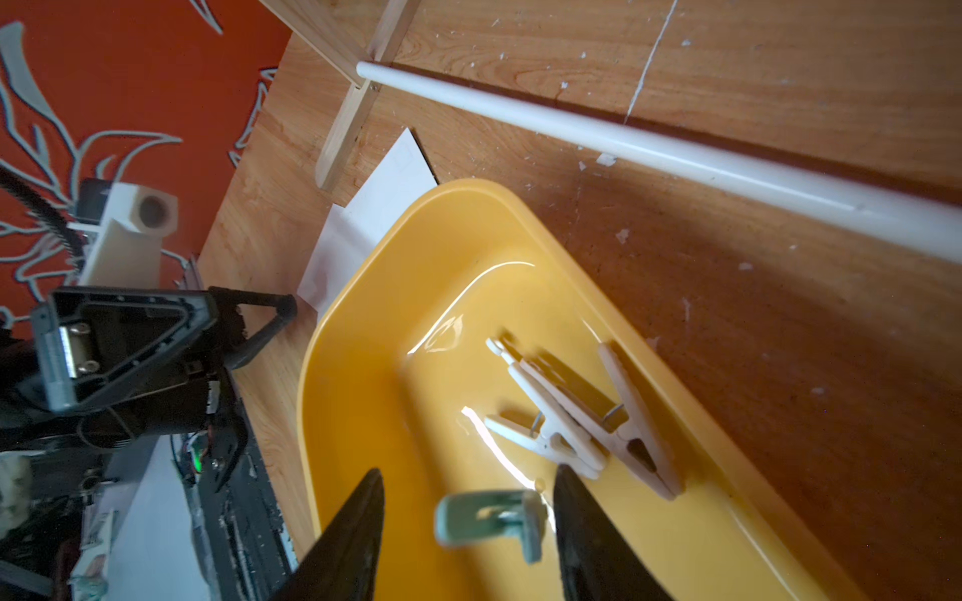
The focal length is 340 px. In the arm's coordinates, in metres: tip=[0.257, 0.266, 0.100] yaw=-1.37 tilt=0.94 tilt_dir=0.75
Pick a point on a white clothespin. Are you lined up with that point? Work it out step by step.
White clothespin: pixel (586, 460)
Spot straight below the gripper: (567, 455)
Offset right in the picture ≈ 0.009 m
Offset up in the picture ≈ 0.000 m
Picture right, in the arm's axes = (cos(yaw), sin(yaw)) = (cos(-1.37), sin(-1.37)) = (0.199, -0.980)
Picture up, in the arm's axes = (-sin(yaw), cos(yaw)) = (0.980, 0.199)
Move = offset right * picture right + offset up * picture up = 0.009 * (0.199, -0.980) + 0.000 * (0.980, 0.199) = (0.002, -0.009) m
Goal = tip + move = (0.257, 0.266) + (0.002, -0.009) = (0.259, 0.257) m
Distance to move = sqrt(0.002^2 + (-0.009)^2) = 0.009 m
Lined up (within 0.02 m)? 0.009 < 0.02, so yes
